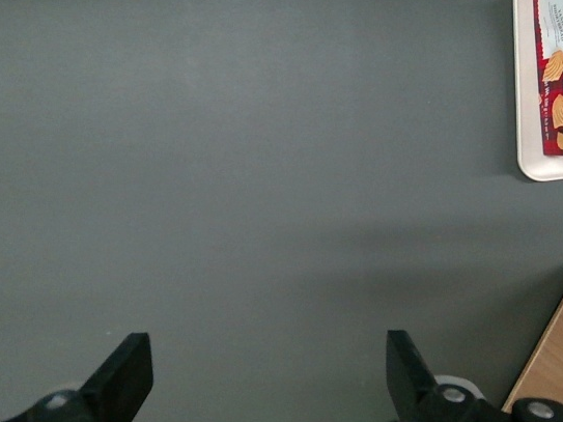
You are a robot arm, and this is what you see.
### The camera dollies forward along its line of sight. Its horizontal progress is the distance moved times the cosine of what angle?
Roughly 78°

